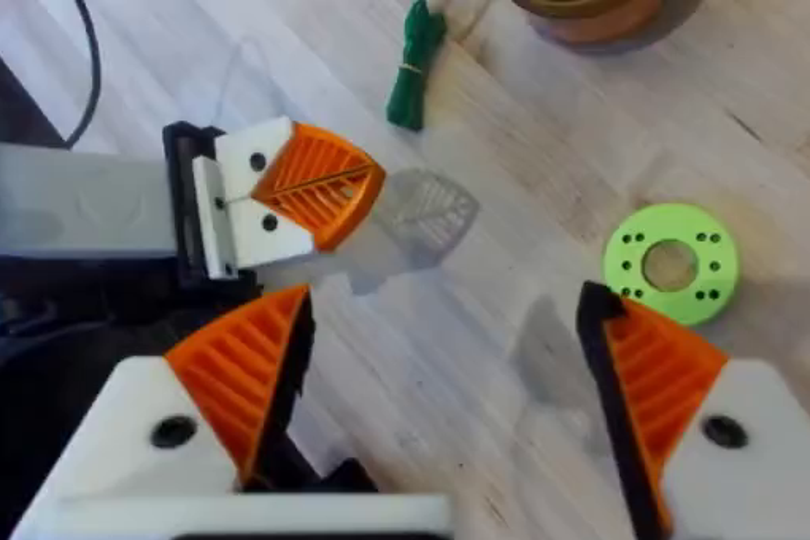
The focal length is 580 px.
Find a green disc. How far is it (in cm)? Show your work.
Position in the image: (663, 224)
Opposite edges: (617, 230), (734, 287)
Span in the image = √((734 - 617)² + (287 - 230)²) = 130 px
Actual span ≈ 8.5 cm
Distance = focal length · actual span / span in the image = 580 · 8.5 / 130 = 37.9 cm
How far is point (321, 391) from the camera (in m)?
0.53
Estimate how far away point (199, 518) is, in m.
0.14
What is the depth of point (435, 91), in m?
0.49
